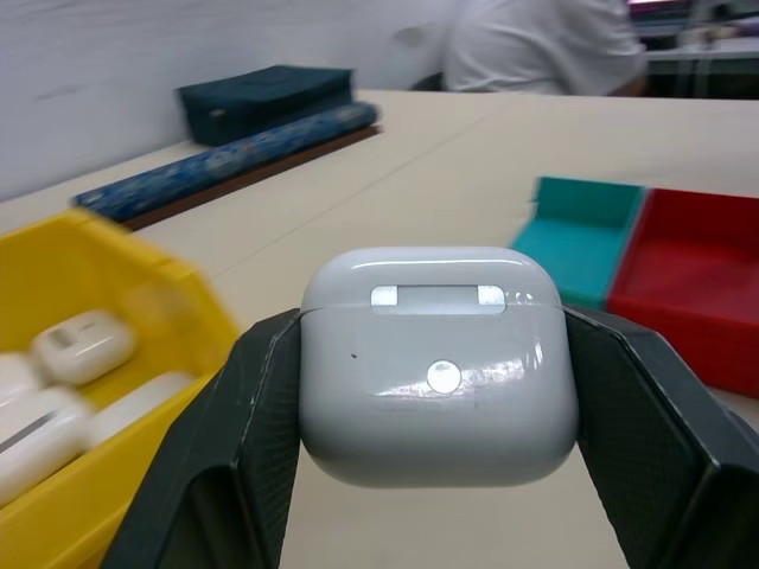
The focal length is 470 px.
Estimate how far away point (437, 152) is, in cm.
58.5
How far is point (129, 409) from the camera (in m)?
0.21
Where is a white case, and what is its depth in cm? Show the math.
Location: (439, 384)
Edge pixels: (301, 367), (571, 367)
Apparent size = 571 - 301 = 270 px
Real size ≈ 4.9 cm
Distance = focal length × real size / apparent size = 470 × 4.9 / 270 = 8.5 cm
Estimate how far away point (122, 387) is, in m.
0.25
